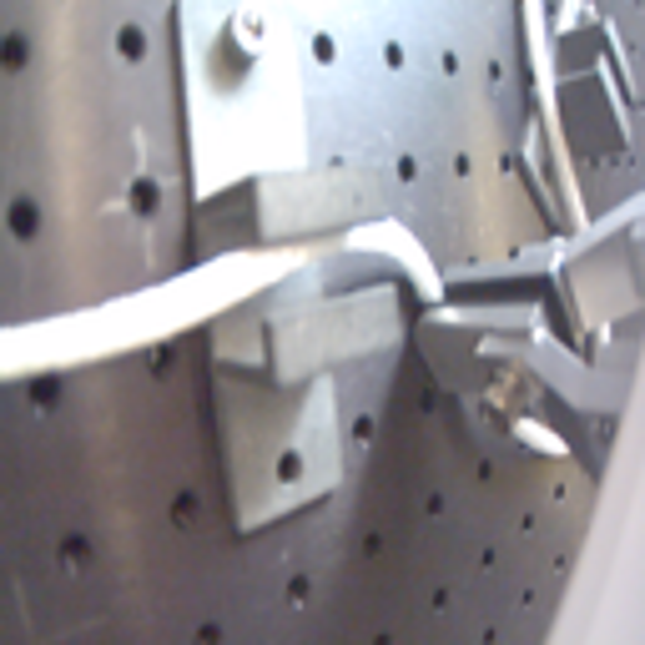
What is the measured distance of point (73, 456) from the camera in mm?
93

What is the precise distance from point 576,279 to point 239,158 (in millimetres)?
78

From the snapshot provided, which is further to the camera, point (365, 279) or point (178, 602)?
point (365, 279)

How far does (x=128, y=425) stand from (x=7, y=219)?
39 mm

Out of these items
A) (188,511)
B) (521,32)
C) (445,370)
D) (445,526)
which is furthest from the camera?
(521,32)

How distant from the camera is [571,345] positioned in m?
0.118

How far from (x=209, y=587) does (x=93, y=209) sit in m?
0.065

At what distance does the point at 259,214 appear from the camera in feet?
0.282

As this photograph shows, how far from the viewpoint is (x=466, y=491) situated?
0.529 feet

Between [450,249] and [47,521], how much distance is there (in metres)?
0.121

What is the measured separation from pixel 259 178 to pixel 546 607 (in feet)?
0.608

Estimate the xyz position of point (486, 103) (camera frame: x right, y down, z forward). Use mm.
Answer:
(53, -56, 167)

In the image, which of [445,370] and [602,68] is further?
[602,68]

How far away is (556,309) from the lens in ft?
0.378

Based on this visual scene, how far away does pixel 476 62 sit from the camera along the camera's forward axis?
0.164 m

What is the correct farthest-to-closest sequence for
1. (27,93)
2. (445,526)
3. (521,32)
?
(521,32)
(445,526)
(27,93)

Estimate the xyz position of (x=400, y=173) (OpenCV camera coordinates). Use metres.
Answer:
(0.021, -0.033, 0.151)

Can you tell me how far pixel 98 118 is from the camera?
9.5 cm

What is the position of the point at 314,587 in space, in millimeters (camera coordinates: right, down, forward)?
(-3, 49, 127)

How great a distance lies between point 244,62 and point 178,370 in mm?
52

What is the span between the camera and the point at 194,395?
0.108 meters

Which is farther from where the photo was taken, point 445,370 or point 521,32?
point 521,32

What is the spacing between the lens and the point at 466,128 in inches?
6.30
